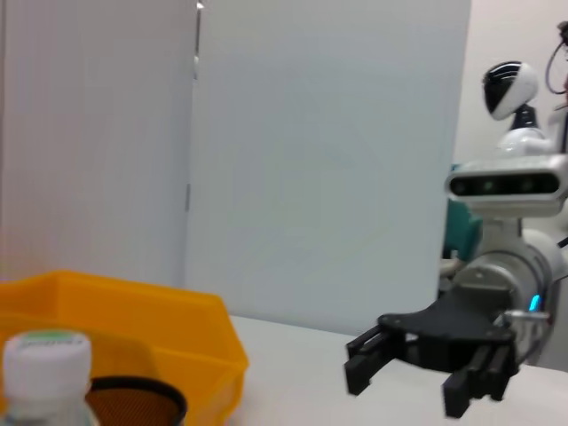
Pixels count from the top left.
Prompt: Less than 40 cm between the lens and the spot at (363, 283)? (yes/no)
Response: No.

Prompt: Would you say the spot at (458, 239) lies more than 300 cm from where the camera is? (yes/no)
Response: No.

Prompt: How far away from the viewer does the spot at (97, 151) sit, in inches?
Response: 24.5 in.

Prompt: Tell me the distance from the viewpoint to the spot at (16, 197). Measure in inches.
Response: 19.8 in.

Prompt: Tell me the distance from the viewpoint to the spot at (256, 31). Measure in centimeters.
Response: 83.3 cm.

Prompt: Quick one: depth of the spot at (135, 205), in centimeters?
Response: 71.7 cm.

